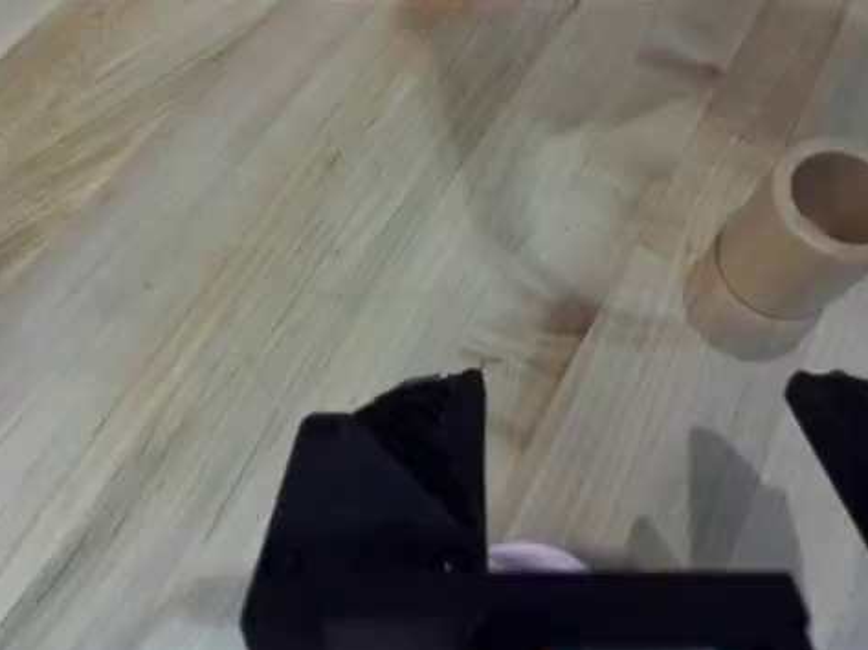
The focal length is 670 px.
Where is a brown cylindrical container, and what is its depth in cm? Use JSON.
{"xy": [771, 292], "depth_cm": 29.3}
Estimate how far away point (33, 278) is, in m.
0.292
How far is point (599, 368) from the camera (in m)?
0.293
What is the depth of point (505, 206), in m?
0.321
